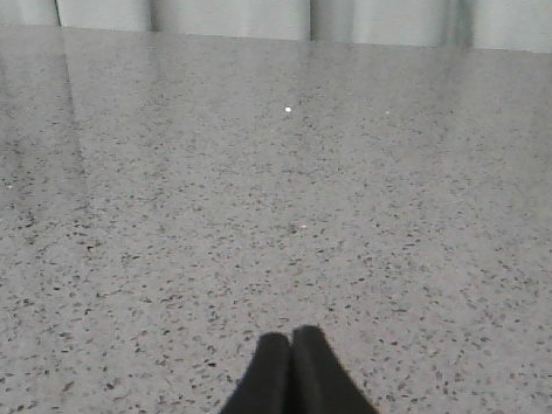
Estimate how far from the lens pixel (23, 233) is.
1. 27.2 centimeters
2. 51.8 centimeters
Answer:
1. 27.2 centimeters
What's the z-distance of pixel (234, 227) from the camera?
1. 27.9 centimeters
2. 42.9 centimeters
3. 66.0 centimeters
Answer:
1. 27.9 centimeters
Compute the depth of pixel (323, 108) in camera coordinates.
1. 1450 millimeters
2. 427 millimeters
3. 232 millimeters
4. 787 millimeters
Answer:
2. 427 millimeters
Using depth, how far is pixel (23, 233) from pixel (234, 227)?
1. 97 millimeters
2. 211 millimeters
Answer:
1. 97 millimeters
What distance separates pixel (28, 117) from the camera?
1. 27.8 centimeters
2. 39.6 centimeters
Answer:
2. 39.6 centimeters
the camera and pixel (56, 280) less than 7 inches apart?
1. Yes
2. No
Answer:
2. No
